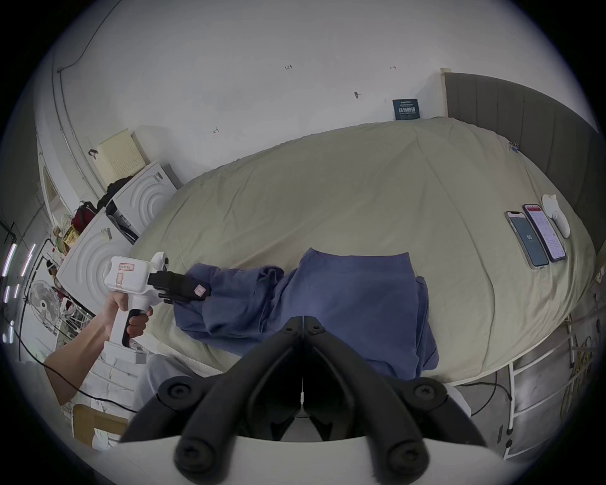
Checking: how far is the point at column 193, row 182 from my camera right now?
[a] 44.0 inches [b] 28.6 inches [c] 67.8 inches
a
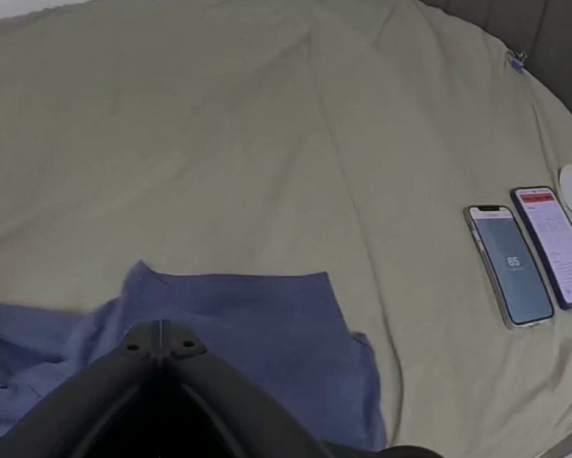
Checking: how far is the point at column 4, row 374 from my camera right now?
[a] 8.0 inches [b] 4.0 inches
a
